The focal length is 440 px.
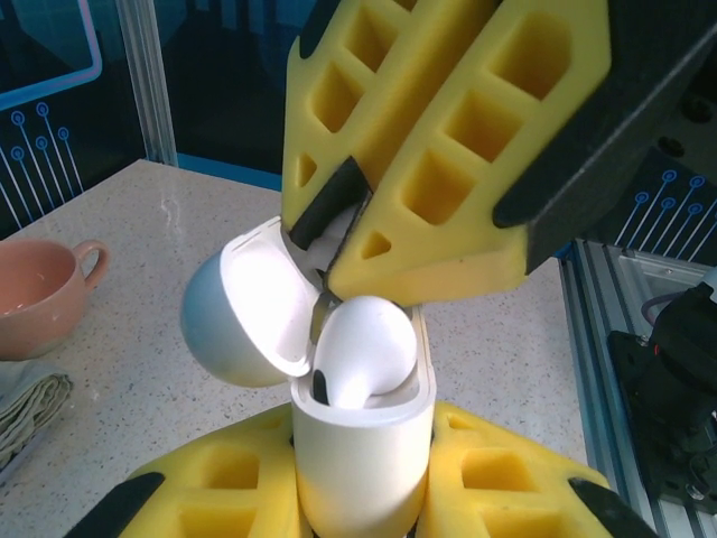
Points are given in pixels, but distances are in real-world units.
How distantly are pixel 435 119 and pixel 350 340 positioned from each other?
0.036 meters

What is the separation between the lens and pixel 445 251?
0.066 m

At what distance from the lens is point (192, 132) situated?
765mm

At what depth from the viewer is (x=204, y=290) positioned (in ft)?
0.221

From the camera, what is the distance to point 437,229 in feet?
0.222

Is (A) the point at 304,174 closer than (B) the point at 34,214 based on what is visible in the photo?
Yes

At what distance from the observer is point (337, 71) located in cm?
8.1

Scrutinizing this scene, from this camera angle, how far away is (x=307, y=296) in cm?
8.2

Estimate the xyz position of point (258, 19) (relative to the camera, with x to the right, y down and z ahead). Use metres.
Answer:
(-0.145, -0.360, 0.627)

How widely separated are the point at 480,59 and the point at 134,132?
80.3 centimetres

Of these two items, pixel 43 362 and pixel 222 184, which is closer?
pixel 43 362

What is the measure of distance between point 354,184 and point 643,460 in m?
0.442

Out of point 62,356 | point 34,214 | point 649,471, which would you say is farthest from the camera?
point 34,214

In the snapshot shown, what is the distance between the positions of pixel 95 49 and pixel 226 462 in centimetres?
74.0

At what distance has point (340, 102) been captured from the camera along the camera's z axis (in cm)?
8.5

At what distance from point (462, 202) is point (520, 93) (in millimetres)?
18

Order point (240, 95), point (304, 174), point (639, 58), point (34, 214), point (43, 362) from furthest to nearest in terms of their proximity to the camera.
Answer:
point (240, 95) > point (34, 214) > point (43, 362) > point (304, 174) > point (639, 58)

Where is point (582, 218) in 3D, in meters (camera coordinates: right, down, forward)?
(0.038, -0.008, 0.073)

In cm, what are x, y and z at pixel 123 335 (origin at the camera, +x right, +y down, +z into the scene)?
(-24.1, 6.9, 44.5)

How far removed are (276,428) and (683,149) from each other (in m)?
0.107

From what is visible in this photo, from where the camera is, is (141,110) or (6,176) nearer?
(6,176)

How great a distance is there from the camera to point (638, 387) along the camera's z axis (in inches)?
17.25

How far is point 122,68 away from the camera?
67.3 cm
